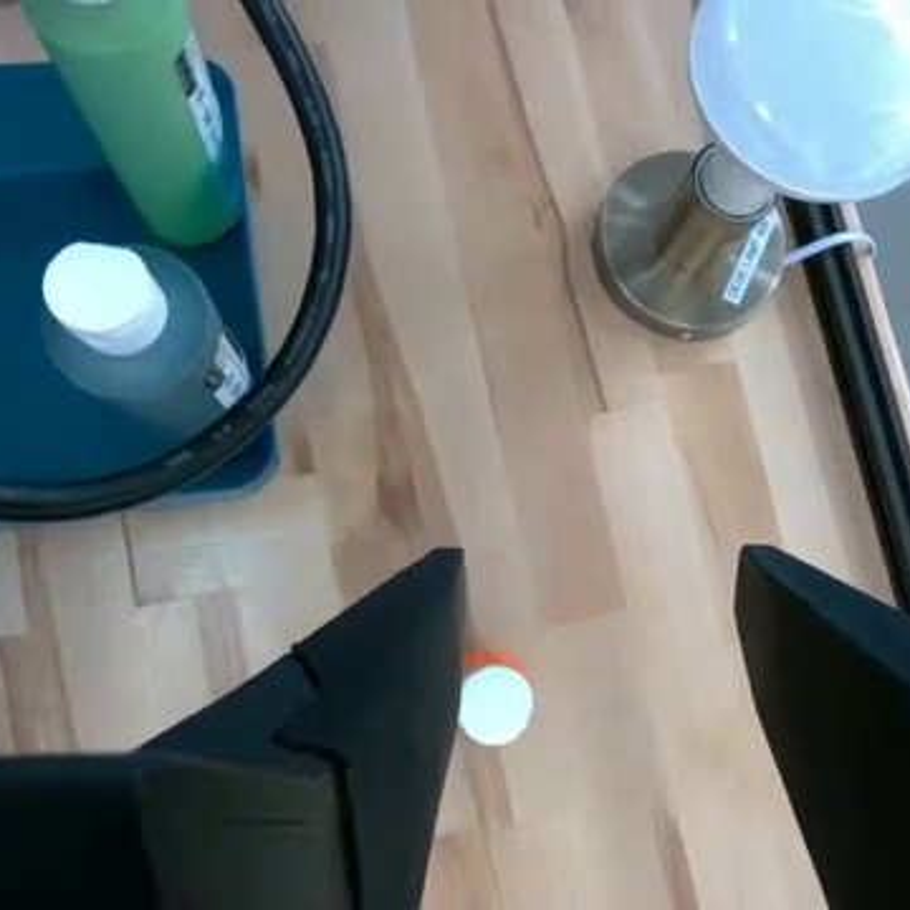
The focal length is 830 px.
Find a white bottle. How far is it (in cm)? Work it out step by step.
Position in the image: (145, 350)
Endpoints: (83, 391), (196, 279)
Size in the image = sqrt((196 - 83)^2 + (391 - 279)^2) = 159 px
Physical size ≈ 4.8 cm
Depth = focal length * physical size / size in the image = 830 * 4.8 / 159 = 25.1 cm
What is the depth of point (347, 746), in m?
0.060
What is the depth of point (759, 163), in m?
0.270
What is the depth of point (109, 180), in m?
0.391
